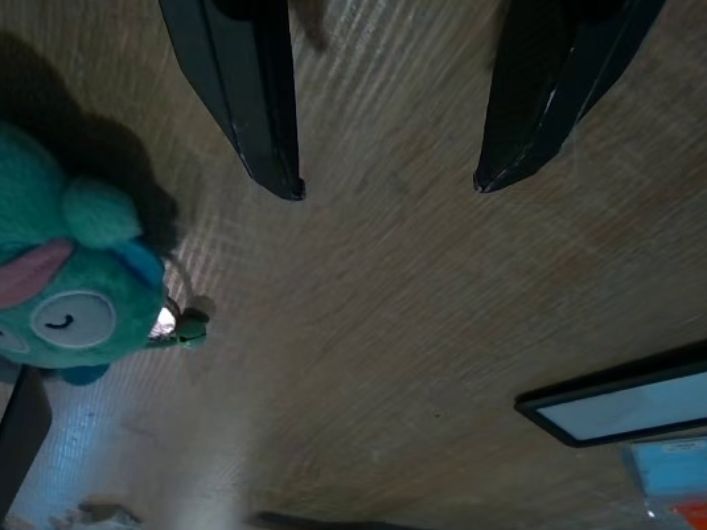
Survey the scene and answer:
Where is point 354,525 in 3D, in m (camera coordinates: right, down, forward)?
(0.001, 0.240, 0.488)

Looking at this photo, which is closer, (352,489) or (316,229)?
(316,229)

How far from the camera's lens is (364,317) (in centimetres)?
21.9

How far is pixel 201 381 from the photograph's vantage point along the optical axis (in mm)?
274

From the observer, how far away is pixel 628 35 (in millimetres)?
68

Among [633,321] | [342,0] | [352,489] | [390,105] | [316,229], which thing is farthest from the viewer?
[352,489]

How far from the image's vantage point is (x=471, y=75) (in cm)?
13.2

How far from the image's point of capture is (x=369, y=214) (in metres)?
0.172

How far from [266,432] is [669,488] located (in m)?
0.260

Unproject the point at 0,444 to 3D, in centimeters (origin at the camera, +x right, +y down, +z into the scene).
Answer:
(-14.2, 7.3, 21.0)

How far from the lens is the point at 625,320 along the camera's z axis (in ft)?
0.686

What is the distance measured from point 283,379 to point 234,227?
112 mm

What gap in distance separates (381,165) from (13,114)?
0.344 ft

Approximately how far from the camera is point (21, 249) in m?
0.141

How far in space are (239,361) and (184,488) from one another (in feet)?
0.783

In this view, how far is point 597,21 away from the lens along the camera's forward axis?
0.066m

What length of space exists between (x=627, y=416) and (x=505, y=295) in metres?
0.119

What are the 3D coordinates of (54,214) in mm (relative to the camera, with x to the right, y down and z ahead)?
(-81, -14, 141)

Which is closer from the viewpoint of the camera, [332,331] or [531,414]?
[332,331]

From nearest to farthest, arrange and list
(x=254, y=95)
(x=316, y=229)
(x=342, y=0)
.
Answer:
(x=254, y=95), (x=342, y=0), (x=316, y=229)

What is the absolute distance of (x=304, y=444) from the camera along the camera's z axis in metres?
0.335

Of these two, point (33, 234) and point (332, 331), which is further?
point (332, 331)

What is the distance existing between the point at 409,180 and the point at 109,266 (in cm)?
9.4
